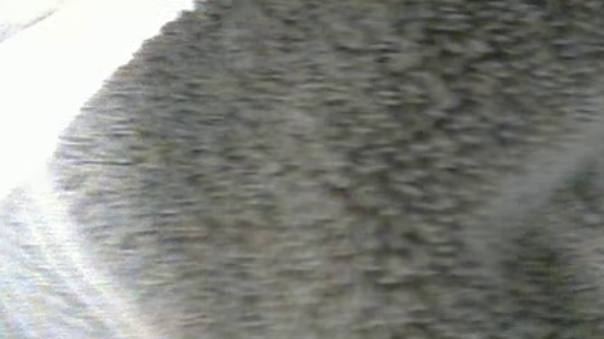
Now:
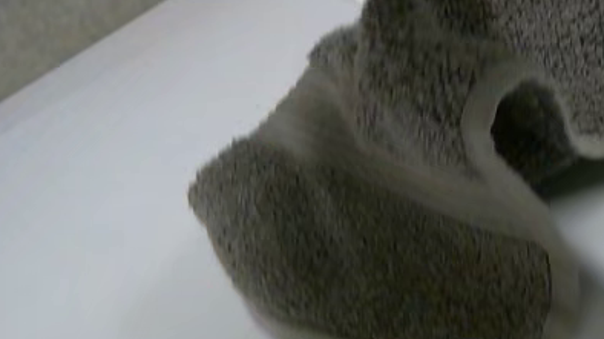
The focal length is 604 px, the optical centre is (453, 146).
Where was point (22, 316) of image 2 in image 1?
out of view
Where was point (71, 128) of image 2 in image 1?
out of view
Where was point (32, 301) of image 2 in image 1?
out of view
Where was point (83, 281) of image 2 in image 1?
out of view
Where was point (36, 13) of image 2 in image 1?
out of view
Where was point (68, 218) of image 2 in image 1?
out of view
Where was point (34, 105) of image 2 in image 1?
out of view
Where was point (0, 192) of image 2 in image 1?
out of view
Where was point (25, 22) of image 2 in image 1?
out of view
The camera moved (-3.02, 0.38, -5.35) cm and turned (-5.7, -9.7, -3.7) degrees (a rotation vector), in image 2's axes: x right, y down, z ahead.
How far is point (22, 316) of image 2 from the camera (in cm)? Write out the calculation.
Same point in image 1: out of view, so can't triangulate
Depth by eye: about 33.9 cm
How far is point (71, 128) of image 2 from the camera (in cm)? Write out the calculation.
Same point in image 1: out of view, so can't triangulate
Depth by eye: about 48.5 cm
